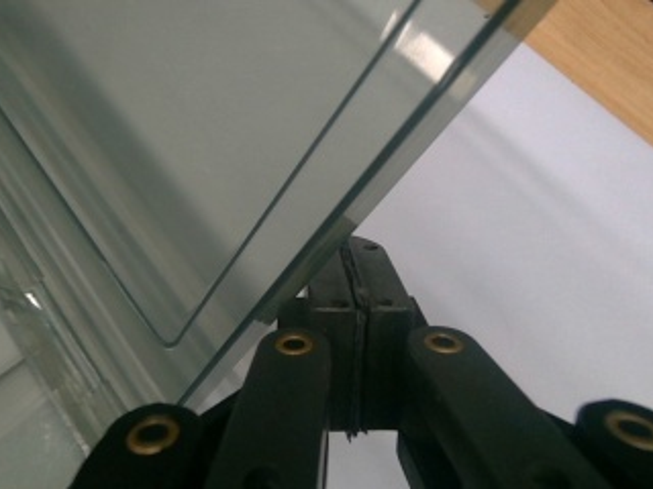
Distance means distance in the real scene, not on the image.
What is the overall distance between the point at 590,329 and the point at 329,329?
0.117 m

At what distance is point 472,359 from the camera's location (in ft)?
0.224

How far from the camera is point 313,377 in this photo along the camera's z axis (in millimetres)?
63

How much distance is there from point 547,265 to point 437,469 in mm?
117

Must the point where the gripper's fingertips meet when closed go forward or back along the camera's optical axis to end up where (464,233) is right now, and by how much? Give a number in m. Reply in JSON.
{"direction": "forward", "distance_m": 0.052}

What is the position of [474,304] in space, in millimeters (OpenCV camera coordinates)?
(50, 21, 155)

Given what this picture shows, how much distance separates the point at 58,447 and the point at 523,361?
14.0 centimetres

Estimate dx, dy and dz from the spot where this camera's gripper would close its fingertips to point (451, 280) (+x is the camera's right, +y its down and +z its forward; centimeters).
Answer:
(4.1, 0.6, 4.5)

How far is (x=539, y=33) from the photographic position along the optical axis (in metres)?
0.227

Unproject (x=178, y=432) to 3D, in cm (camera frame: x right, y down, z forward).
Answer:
(-1.9, 2.4, 5.6)

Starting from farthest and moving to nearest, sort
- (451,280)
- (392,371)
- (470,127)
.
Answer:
(470,127) → (451,280) → (392,371)

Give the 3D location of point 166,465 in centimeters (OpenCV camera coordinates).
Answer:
(-1.9, 2.6, 5.0)

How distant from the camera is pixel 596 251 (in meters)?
0.165

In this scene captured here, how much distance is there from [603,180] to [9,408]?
0.218 metres

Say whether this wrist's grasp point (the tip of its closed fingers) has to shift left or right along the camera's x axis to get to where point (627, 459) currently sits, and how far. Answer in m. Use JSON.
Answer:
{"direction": "right", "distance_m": 0.032}

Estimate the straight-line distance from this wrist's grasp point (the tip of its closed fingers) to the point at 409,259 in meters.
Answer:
0.053

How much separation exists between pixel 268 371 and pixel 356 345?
21 mm

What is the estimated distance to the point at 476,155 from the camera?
0.579ft

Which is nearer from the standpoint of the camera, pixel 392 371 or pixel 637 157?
pixel 392 371

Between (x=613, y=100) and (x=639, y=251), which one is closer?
(x=639, y=251)

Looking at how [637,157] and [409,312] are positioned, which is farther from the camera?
[637,157]

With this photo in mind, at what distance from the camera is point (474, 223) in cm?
16.6

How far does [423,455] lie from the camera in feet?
0.227

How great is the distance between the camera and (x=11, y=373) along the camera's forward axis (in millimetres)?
120

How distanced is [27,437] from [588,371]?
17.3 cm

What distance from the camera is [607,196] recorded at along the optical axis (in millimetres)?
174

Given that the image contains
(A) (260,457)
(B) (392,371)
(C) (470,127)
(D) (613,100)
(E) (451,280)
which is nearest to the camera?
(A) (260,457)
